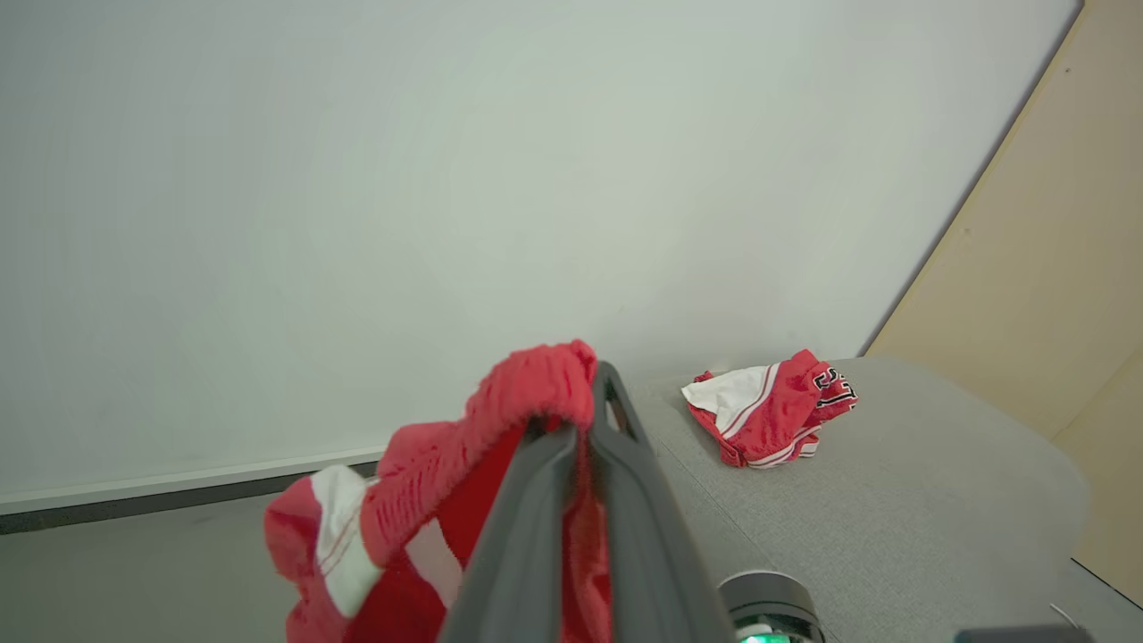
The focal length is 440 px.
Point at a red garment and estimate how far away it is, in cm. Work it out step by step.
Position in the image: (763, 407)
Opposite edges: (704, 427), (854, 393)
Span in the image = √((854 − 704)² + (427 − 393)²) = 154 px
Real span ≈ 19.6 cm
Distance = focal length × real span ÷ span in the image = 440 × 19.6 ÷ 154 = 56.0 cm
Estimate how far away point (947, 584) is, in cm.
46.2
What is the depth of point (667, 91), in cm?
69.5
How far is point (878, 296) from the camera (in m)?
1.514
